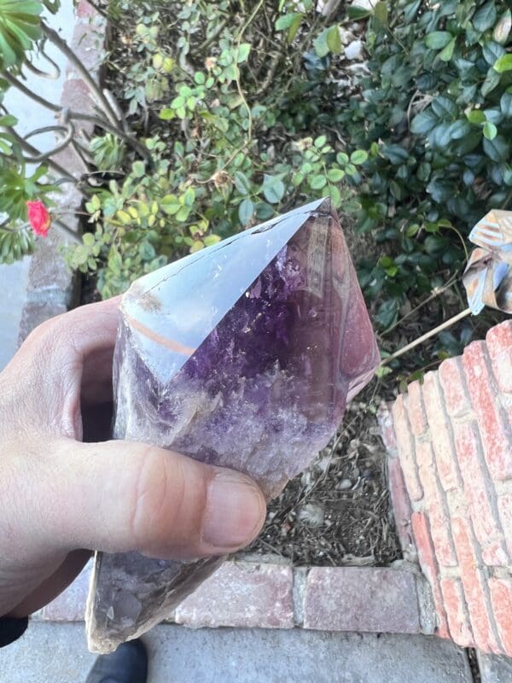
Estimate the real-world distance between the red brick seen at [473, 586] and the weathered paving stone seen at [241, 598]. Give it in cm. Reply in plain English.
From the red brick seen at [473, 586] to the weathered paving stone seen at [241, 598] it is 35.7 cm.
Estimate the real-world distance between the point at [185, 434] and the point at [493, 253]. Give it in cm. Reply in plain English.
From the point at [185, 434] to the point at [493, 253] it is 52.8 cm.
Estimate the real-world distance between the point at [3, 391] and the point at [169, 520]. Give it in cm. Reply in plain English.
From the point at [3, 391] to the point at [169, 520] it is 23.5 cm.
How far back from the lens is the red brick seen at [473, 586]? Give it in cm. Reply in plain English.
Seen from the camera, the red brick seen at [473, 586] lies at a depth of 112.4 cm.
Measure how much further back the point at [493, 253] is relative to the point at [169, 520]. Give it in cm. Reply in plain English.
The additional distance from the camera to the point at [493, 253], beyond the point at [169, 520], is 34.4 cm.
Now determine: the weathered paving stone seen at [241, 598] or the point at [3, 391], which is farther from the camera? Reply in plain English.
Between the weathered paving stone seen at [241, 598] and the point at [3, 391], the greater distance from the camera belongs to the weathered paving stone seen at [241, 598].
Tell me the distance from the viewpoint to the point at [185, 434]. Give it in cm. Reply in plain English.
Relative to the camera, the point at [185, 434] sits at a depth of 73.5 cm.
